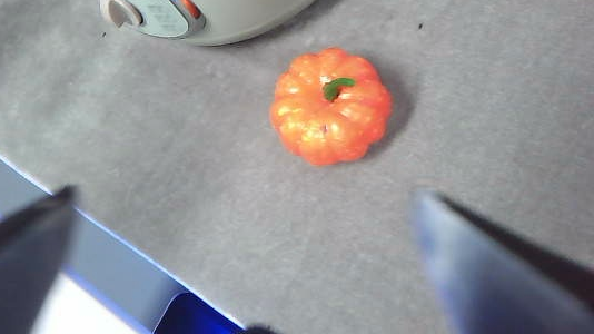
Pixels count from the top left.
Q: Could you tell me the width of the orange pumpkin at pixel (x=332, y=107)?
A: 7.7 centimeters
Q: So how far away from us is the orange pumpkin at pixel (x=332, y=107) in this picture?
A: 33.1 centimeters
